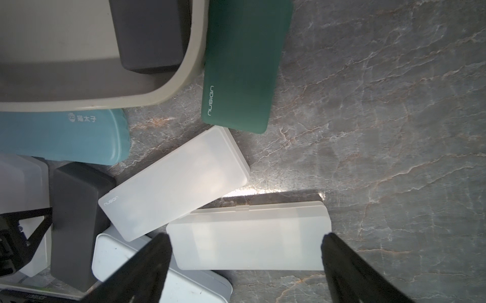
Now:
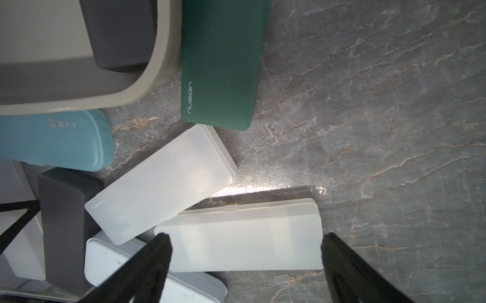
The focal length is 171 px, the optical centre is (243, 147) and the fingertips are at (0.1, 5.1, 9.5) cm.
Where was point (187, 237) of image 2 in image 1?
[197, 235]
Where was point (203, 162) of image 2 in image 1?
[218, 162]
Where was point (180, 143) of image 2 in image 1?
[197, 143]
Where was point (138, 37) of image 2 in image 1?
[165, 42]
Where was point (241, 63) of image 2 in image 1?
[262, 70]
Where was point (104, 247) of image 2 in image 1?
[114, 243]
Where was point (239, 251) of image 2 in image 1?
[249, 250]
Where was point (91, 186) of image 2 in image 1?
[105, 183]
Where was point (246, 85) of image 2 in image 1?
[264, 91]
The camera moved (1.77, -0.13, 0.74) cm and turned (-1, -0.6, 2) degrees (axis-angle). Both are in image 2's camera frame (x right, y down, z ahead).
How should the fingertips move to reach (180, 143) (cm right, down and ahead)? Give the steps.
Match in image 1: (197, 143)
Lens distortion: small
With the camera's turn undone = (197, 143) rotated by (1, 0.6, -2) degrees = (199, 142)
Shift in x = 199 - 180 = 19 px
Pixels from centre = 199 - 243 = -44 px
Depth = (focal length * move right - pixels from centre * move ahead) / shift = (171 * 1.77 - (-44) * 0.74) / 19 = (302.67 - (-32.56)) / 19 = 335.23 / 19 = 17.6 cm
Right of the camera = (x - centre x) * depth / focal length = (180 - 243) * 17.6 / 171 = -6.5 cm
Down from the camera = (y - centre y) * depth / focal length = (143 - 147) * 17.6 / 171 = -0.4 cm
Offset = (right, down, depth) - fingertips = (-6.5, -0.4, 17.6) - (0.1, 5.1, 9.5) = (-6.6, -5.5, 8.1) cm
Between the fingers? no
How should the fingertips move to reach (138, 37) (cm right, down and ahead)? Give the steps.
Match in image 1: (165, 42)
Lens distortion: small
With the camera's turn undone = (165, 42) rotated by (1, 0.6, -2) degrees = (163, 41)
Shift in x = 163 - 138 = 25 px
Pixels from centre = 163 - 243 = -80 px
Depth = (focal length * move right - pixels from centre * move ahead) / shift = (171 * 1.77 - (-80) * 0.74) / 25 = (302.67 - (-59.2)) / 25 = 361.87 / 25 = 14.5 cm
Right of the camera: about -9.0 cm
Down from the camera: about -8.8 cm
Offset = (right, down, depth) - fingertips = (-9.0, -8.8, 14.5) - (0.1, 5.1, 9.5) = (-9.1, -13.9, 5.0) cm
Between the fingers? no
